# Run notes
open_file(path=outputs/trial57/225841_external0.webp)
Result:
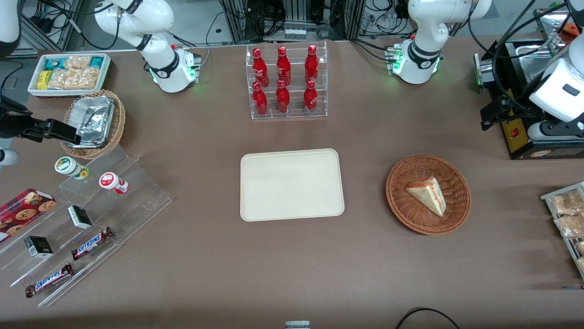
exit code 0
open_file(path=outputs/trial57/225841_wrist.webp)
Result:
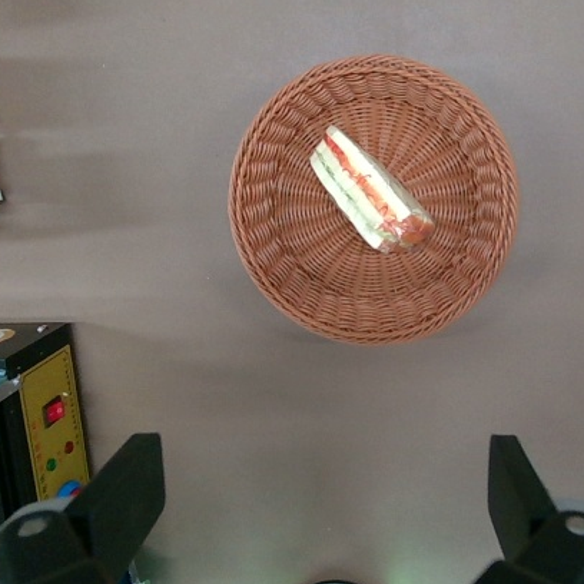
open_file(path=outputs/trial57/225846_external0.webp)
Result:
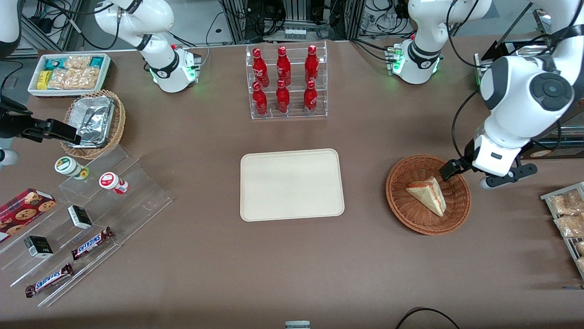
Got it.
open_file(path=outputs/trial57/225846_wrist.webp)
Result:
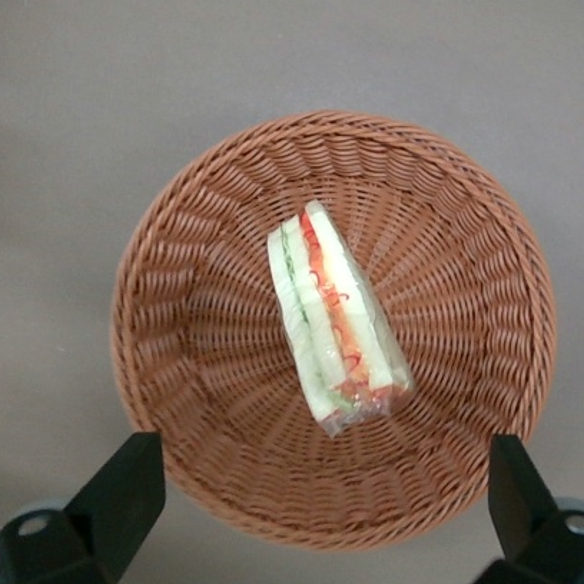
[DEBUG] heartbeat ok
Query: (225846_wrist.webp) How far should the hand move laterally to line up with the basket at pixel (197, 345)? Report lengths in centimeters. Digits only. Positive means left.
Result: 11.4
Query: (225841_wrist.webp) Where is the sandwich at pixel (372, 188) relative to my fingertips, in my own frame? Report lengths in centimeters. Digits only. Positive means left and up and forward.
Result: (-1.5, 6.4, 36.4)
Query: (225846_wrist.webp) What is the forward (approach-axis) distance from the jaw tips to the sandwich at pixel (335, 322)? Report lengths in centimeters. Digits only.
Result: 15.3
